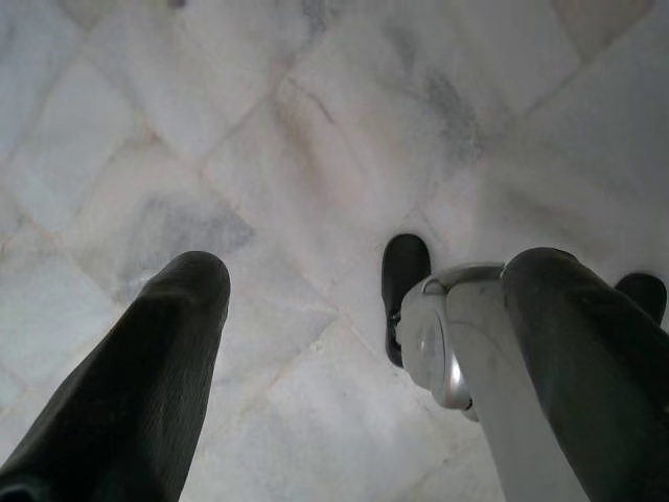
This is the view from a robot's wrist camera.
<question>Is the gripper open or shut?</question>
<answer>The gripper is open.</answer>
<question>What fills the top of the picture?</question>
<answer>It is a pale, marble-like tiled floor.</answer>
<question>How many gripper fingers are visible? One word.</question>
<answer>Two</answer>
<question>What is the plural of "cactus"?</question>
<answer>Cacti or cactuses</answer>
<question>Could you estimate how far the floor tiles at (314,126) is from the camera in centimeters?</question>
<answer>58.0 cm</answer>
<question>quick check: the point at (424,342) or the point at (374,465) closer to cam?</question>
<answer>the point at (424,342)</answer>
